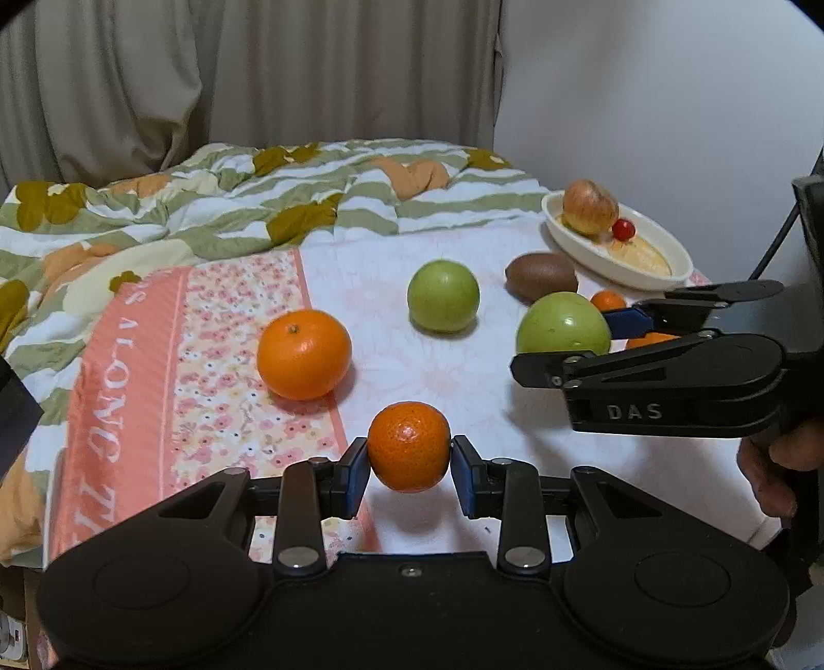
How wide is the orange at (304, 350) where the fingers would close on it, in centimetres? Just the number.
5.6

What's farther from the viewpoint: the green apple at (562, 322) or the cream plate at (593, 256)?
cream plate

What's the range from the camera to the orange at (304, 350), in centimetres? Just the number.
21.0

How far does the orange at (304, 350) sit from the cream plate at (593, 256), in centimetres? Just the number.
28.9

